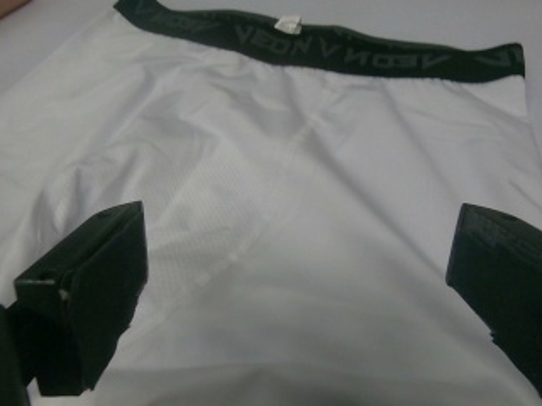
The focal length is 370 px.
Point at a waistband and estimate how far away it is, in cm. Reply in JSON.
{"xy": [342, 46], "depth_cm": 27.3}
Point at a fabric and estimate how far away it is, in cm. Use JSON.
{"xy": [300, 229], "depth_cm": 18.1}
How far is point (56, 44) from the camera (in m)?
0.346
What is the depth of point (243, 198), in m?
0.197
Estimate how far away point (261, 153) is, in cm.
21.6
